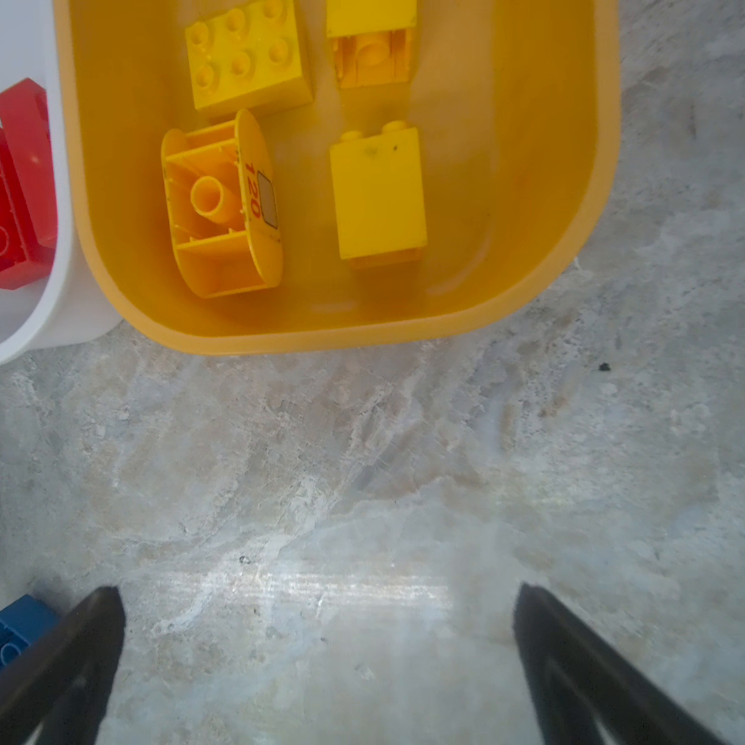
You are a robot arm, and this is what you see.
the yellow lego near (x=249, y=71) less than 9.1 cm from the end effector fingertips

No.

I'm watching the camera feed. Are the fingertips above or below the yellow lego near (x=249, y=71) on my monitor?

The fingertips appear below the yellow lego near (x=249, y=71) in the image.

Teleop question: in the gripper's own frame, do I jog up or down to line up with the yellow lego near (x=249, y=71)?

Shift up.

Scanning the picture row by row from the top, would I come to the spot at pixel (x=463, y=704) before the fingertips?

No.

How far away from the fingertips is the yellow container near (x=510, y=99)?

Estimated at 18.2 cm.

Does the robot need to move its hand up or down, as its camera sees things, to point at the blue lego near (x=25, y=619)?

Down.

